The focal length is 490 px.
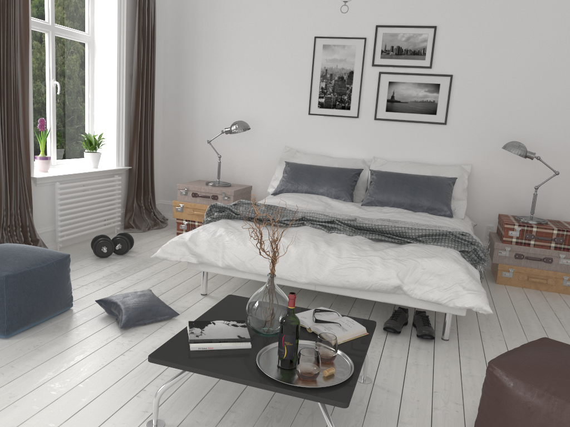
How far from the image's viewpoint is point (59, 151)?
4849mm

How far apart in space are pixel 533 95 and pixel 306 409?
3.89m

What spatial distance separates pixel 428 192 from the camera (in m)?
4.49

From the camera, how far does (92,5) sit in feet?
16.4

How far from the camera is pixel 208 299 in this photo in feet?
11.5

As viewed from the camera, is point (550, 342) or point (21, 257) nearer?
point (550, 342)

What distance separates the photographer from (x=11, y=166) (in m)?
3.80

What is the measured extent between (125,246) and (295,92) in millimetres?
2433

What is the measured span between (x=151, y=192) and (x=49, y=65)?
5.62ft

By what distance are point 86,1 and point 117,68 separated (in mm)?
708

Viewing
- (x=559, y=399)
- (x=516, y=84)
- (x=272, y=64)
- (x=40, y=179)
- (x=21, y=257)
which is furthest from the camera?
(x=272, y=64)

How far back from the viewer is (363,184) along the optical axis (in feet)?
16.3

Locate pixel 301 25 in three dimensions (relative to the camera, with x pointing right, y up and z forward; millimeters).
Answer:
(174, 1997, 5231)

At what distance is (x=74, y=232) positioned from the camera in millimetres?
4664

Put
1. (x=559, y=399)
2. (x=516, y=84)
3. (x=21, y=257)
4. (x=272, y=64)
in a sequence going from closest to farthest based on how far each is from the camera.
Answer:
(x=559, y=399) → (x=21, y=257) → (x=516, y=84) → (x=272, y=64)

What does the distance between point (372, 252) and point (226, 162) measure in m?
3.01

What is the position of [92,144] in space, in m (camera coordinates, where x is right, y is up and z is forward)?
(-1.92, 0.68, 4.92)

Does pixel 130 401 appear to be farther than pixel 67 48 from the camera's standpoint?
No

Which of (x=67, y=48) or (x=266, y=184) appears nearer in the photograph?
(x=67, y=48)

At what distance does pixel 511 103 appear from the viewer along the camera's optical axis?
15.6 feet

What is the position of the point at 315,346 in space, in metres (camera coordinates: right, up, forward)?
(0.12, -0.55, 2.02)

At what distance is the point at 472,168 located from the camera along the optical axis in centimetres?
494

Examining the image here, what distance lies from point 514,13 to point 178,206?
3.77m
